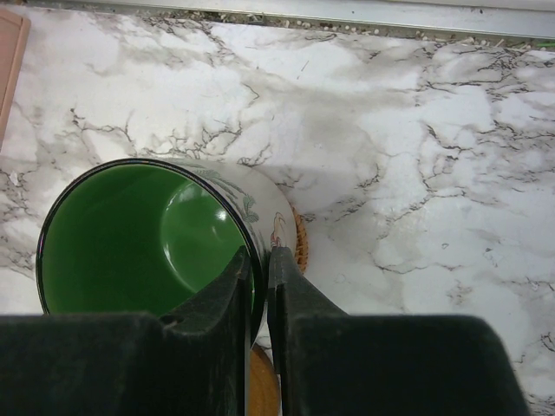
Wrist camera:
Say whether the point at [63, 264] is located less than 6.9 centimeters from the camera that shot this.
No.
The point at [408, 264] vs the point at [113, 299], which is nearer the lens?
The point at [113, 299].
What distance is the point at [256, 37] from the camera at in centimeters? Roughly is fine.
24 centimeters.
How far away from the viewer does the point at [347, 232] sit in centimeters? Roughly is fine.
24 centimeters.
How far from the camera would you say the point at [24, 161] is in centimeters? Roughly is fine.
29 centimeters.
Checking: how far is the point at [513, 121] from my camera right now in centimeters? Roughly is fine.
21 centimeters.
